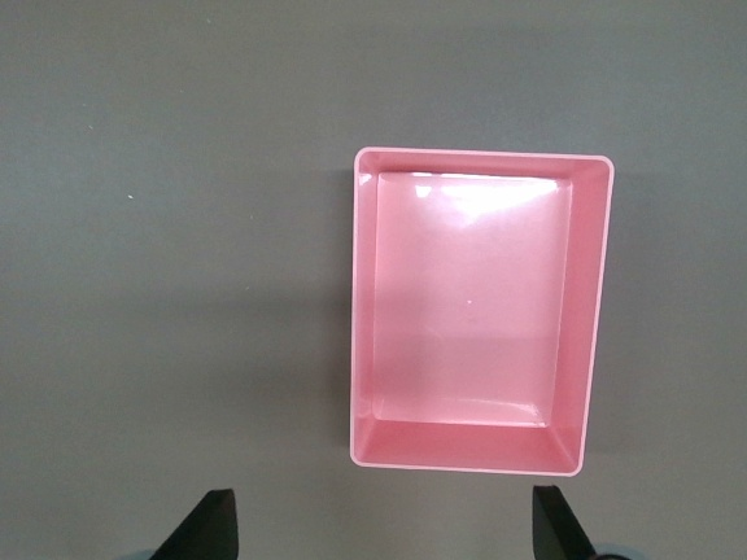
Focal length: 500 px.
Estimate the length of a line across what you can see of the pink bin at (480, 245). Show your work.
Physical size ≈ 32.2 cm
Edges: (471, 470), (484, 151)
Size in the image = √((484 − 471)² + (470 − 151)²) = 319 px
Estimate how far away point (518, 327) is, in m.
0.592
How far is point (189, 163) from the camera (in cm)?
57.0
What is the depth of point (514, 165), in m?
0.503
